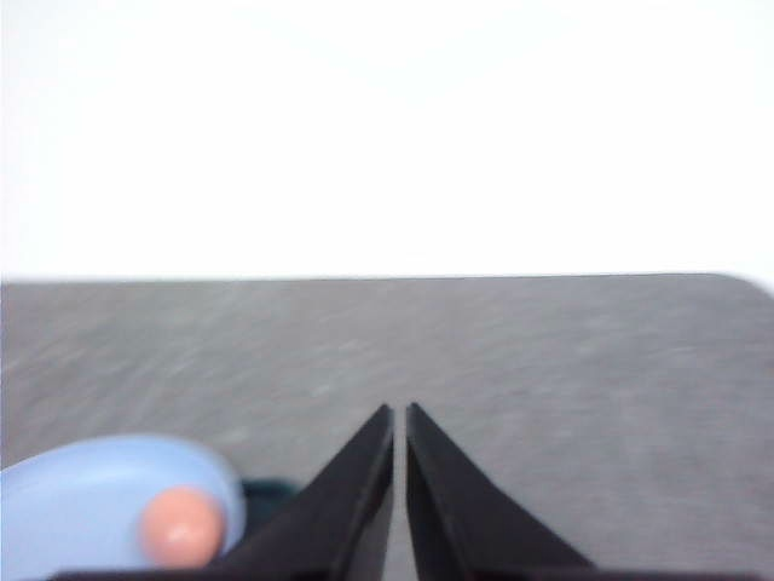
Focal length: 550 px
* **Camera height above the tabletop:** 301 mm.
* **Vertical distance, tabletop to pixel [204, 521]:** 40 mm.
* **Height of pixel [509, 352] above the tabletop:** 0 mm.
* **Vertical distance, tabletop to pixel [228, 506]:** 29 mm.
